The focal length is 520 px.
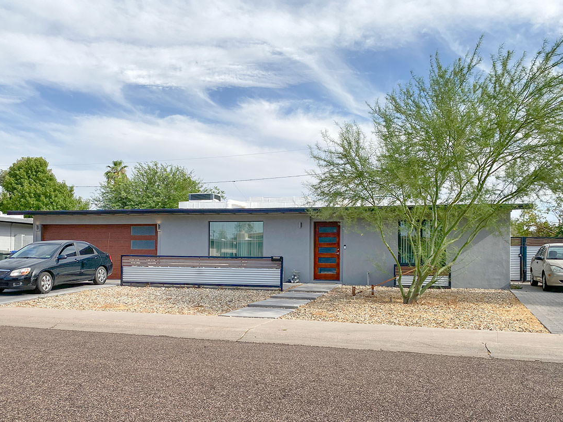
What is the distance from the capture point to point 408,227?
14224 millimetres

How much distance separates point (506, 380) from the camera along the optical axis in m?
6.14

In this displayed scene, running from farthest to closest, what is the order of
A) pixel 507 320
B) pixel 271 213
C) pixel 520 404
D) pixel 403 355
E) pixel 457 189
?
pixel 271 213
pixel 457 189
pixel 507 320
pixel 403 355
pixel 520 404

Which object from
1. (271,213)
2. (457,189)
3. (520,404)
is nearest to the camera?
(520,404)

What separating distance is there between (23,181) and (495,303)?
43.5 m

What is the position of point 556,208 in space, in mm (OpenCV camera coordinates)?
(6634, -68, 12687)

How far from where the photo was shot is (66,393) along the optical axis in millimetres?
5348

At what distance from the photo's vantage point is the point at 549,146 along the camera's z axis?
37.7ft

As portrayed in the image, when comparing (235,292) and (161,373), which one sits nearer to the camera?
(161,373)

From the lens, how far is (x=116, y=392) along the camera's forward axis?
17.8 feet

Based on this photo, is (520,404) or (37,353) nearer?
(520,404)

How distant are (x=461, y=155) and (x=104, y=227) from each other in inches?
573

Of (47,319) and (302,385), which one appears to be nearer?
(302,385)

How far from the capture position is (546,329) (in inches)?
380

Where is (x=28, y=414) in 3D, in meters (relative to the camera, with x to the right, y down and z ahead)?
(-2.27, 1.84, 4.68)

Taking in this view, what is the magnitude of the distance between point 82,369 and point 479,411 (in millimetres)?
4535

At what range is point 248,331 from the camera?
9393mm

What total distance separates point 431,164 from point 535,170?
2280 mm

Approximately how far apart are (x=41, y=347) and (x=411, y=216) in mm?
9437

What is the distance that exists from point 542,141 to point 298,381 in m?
8.67

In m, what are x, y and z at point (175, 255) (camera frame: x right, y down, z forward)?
(-3.74, 1.59, 18.41)

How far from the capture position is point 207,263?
56.5 feet

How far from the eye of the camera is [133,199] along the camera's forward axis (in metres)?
41.3
